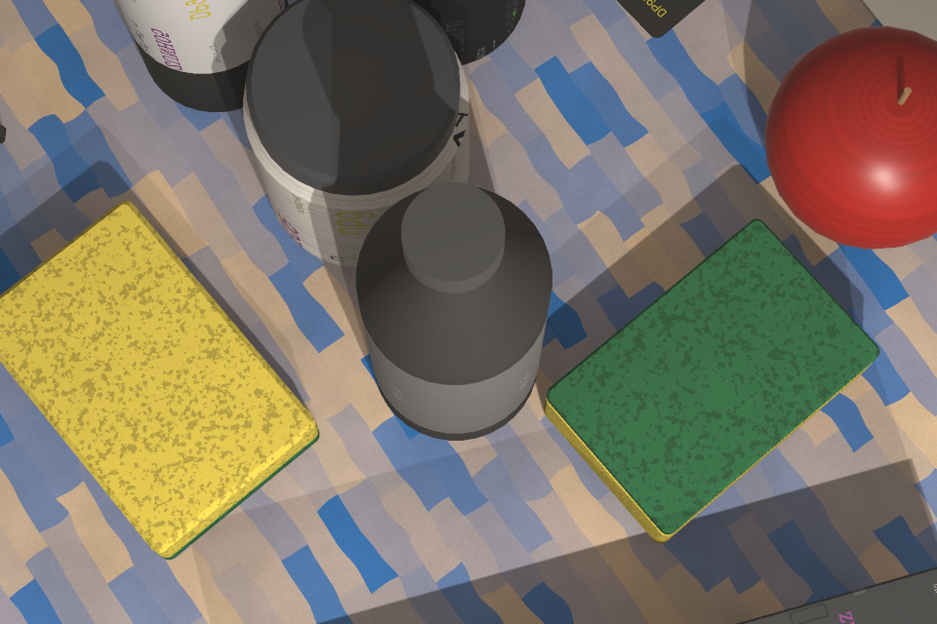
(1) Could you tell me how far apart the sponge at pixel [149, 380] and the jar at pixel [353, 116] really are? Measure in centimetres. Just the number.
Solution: 12.9
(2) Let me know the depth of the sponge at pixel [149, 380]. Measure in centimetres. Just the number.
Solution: 65.3
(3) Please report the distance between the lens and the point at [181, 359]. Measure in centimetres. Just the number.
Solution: 65.5
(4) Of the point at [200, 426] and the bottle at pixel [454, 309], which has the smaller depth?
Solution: bottle at pixel [454, 309]
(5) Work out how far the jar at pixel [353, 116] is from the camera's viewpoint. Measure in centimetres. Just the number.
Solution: 60.1
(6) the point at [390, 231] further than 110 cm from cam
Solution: No
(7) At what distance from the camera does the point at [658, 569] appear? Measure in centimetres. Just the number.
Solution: 66.1
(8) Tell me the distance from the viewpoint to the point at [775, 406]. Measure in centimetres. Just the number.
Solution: 64.4
